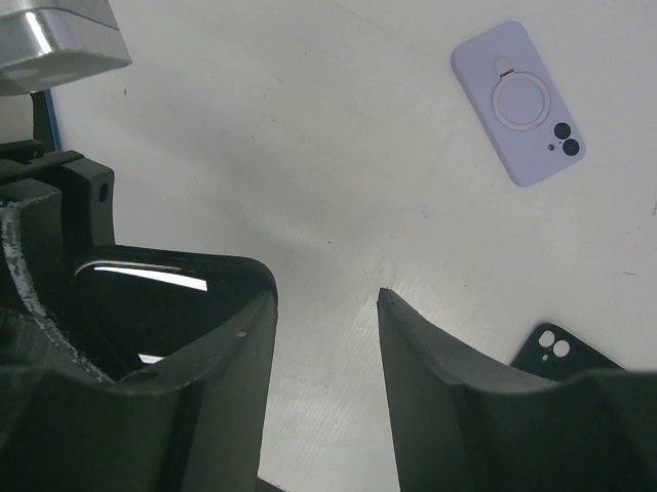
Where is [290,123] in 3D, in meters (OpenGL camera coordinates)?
(-0.038, 0.124, -0.386)

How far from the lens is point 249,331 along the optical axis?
0.103 metres

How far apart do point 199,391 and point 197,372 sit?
11 mm

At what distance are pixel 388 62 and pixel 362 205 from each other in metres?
0.142

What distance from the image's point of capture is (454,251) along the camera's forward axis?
387 mm

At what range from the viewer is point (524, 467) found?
1.81 inches

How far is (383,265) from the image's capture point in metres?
0.386

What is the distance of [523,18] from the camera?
0.385m

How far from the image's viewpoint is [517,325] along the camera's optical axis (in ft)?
1.268

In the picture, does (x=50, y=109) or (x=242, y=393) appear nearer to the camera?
(x=242, y=393)

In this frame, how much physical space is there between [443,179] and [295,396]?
0.832ft

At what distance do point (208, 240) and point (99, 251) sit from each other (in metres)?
0.247

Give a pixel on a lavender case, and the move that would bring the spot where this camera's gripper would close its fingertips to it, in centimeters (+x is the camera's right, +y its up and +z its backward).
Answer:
(523, 103), offset (18.7, 16.0, -23.1)

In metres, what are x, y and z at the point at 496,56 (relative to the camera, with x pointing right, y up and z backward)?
(0.160, 0.187, -0.381)

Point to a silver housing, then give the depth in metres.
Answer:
(62, 35), 0.101 metres

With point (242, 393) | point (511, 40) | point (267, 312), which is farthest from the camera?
point (511, 40)

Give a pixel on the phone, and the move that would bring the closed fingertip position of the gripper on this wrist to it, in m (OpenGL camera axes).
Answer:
(145, 297), offset (-0.064, 0.001, 0.007)

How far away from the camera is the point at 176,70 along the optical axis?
1.268ft

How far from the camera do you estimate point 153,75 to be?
0.386 m

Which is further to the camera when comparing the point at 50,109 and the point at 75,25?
the point at 50,109
